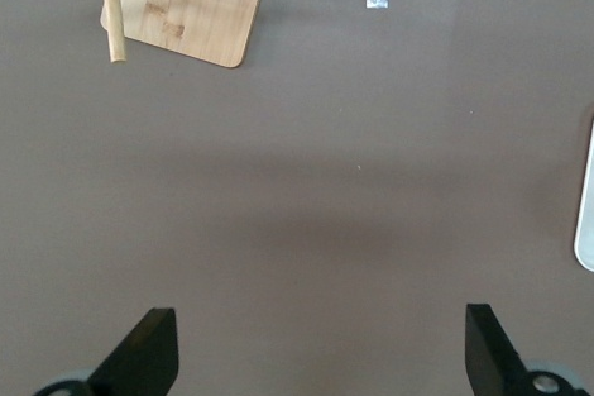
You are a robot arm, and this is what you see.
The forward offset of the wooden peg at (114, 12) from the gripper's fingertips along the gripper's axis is 6.4in.
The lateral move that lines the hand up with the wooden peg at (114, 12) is 5.8in to the left.
